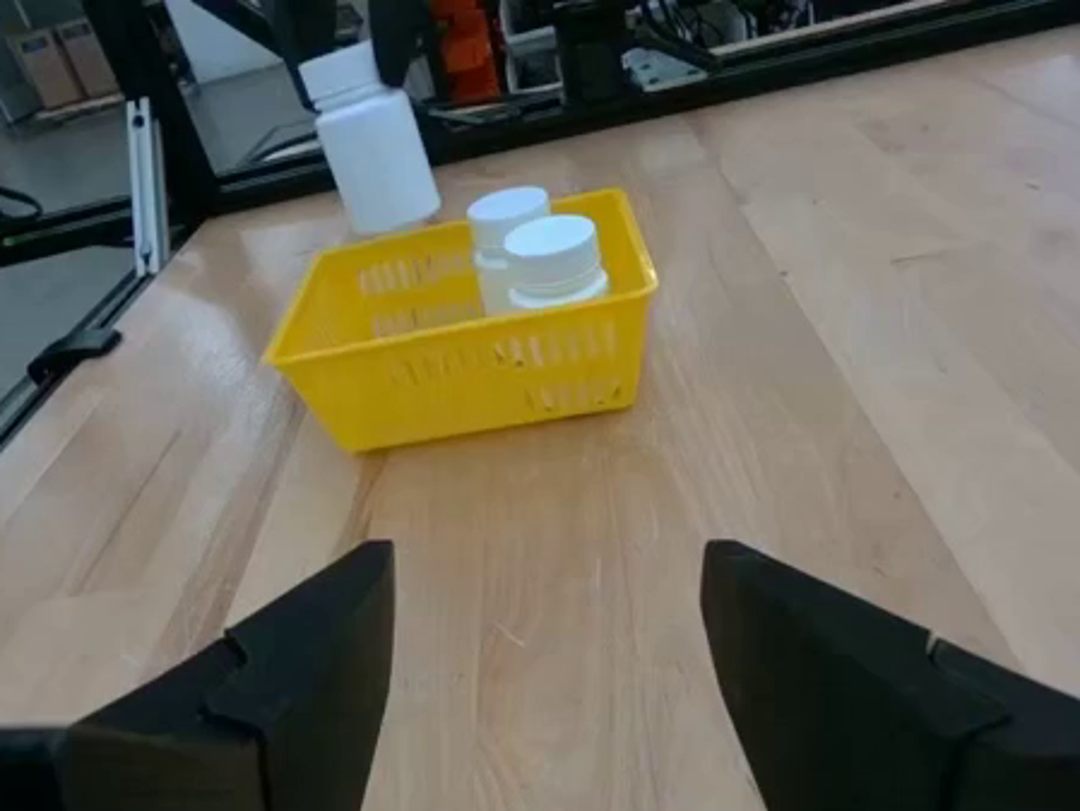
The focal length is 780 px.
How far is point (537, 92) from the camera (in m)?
0.687
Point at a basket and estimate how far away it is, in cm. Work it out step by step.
Pixel: (467, 350)
Edge pixels: (275, 367), (652, 291)
Apparent size = sqrt((652 - 275)**2 + (367 - 291)**2) = 385 px
True size ~ 14.6 cm
Depth = focal length * true size / apparent size = 780 * 14.6 / 385 = 29.6 cm
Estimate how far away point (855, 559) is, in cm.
23.5
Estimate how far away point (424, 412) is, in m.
0.321
